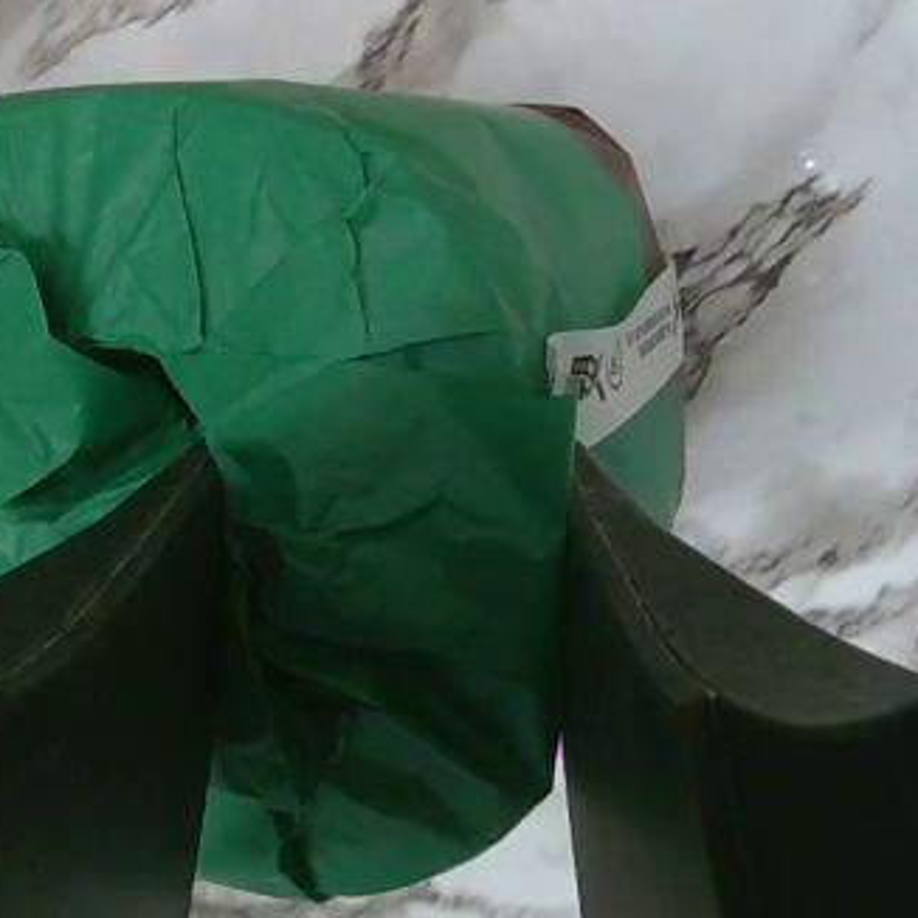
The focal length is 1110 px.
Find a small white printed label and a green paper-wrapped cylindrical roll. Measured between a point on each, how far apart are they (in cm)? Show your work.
Small white printed label: at (620, 361), depth ≈ 16.3 cm
Green paper-wrapped cylindrical roll: at (237, 268), depth ≈ 12.6 cm
Difference in the image plane ≈ 5.1 cm
Depth difference = 16.3 - 12.6 = 3.7 cm
Total distance = sqrt(difference in the image plane^2 + depth difference^2) = sqrt(5.1^2 + 3.7^2) = 6.3 cm
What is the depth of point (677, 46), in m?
0.23
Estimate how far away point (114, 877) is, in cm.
9.0
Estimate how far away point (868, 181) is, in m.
0.22
